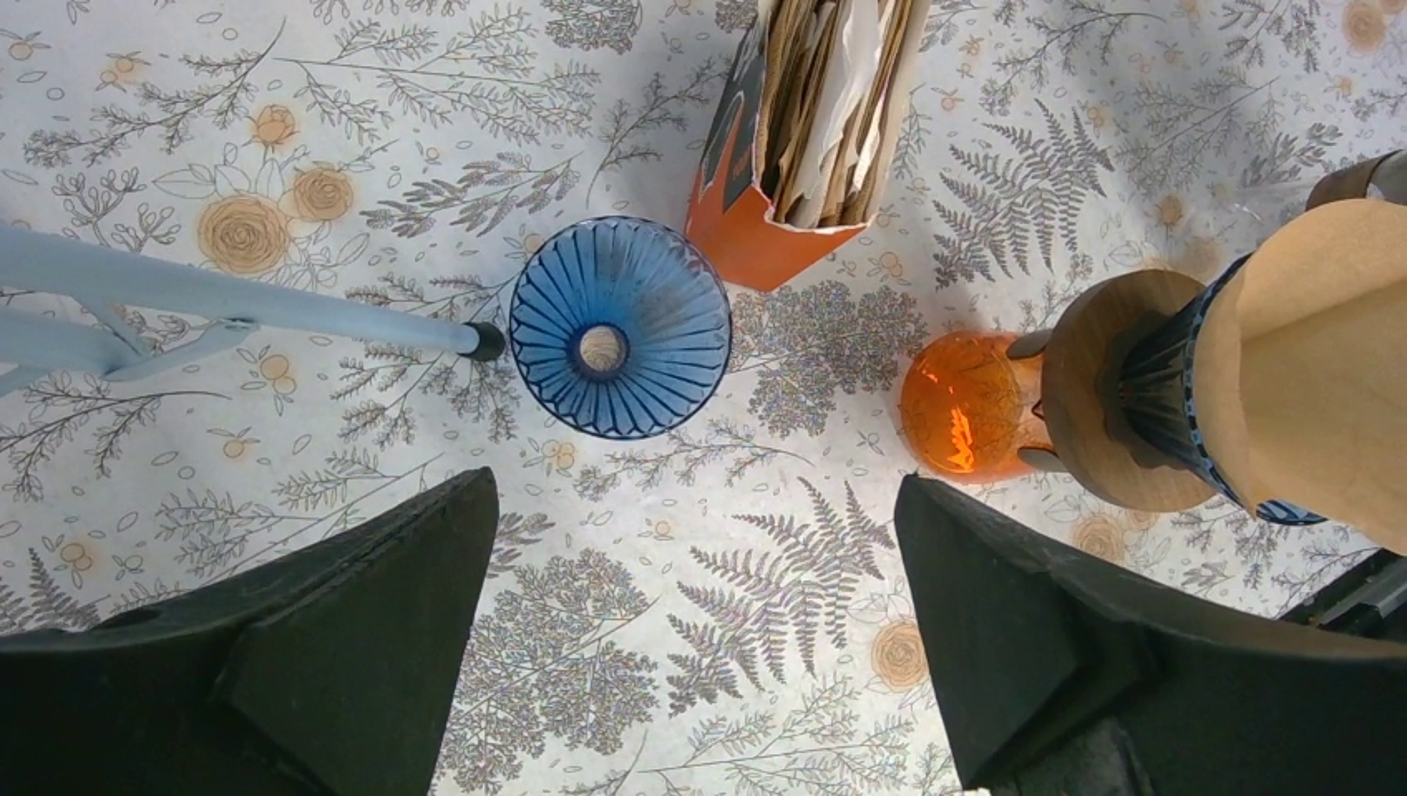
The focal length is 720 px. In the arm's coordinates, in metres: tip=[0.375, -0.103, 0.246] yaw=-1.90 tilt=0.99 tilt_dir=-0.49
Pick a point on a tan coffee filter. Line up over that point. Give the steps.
Tan coffee filter: at (1301, 340)
Where the gripper would land: (599, 482)
Gap right in the picture ≈ 0.241 m
Gap up in the picture ≈ 0.054 m
Picture right, in the arm's axes = (cos(yaw), sin(yaw)) = (cos(-1.90), sin(-1.90)) = (-0.323, -0.946)
Picture up, in the arm's axes = (-sin(yaw), cos(yaw)) = (0.946, -0.323)
Move = gap right · picture right + gap up · picture up = 0.241 · (-0.323, -0.946) + 0.054 · (0.946, -0.323) = (-0.027, -0.245) m
New position = tip + move = (0.375, -0.103) + (-0.027, -0.245) = (0.348, -0.348) m
Distance to move = √((-0.027)² + (-0.245)²) = 0.246 m
Lined up already (within 0.02 m)? 0.246 ≥ 0.02, so no
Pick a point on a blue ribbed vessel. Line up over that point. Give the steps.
Blue ribbed vessel: at (618, 315)
Where the gripper would land: (599, 482)
Gap right in the picture ≈ 0.006 m
Gap up in the picture ≈ 0.084 m
Picture right, in the arm's axes = (cos(yaw), sin(yaw)) = (cos(-1.90), sin(-1.90)) = (-0.323, -0.946)
Picture up, in the arm's axes = (-sin(yaw), cos(yaw)) = (0.946, -0.323)
Move = gap right · picture right + gap up · picture up = 0.006 · (-0.323, -0.946) + 0.084 · (0.946, -0.323) = (0.078, -0.033) m
New position = tip + move = (0.375, -0.103) + (0.078, -0.033) = (0.453, -0.136) m
Distance to move = √(0.078² + (-0.033)²) = 0.085 m
Lined up already (within 0.02 m)? 0.085 ≥ 0.02, so no
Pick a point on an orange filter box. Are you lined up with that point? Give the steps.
Orange filter box: at (759, 249)
Where the gripper would land: (599, 482)
Gap right in the picture ≈ 0.060 m
Gap up in the picture ≈ 0.102 m
Picture right, in the arm's axes = (cos(yaw), sin(yaw)) = (cos(-1.90), sin(-1.90)) = (-0.323, -0.946)
Picture up, in the arm's axes = (-sin(yaw), cos(yaw)) = (0.946, -0.323)
Move = gap right · picture right + gap up · picture up = 0.060 · (-0.323, -0.946) + 0.102 · (0.946, -0.323) = (0.077, -0.090) m
New position = tip + move = (0.375, -0.103) + (0.077, -0.090) = (0.452, -0.193) m
Distance to move = √(0.077² + (-0.090)²) = 0.118 m
Lined up (within 0.02 m)? 0.118 ≥ 0.02, so no
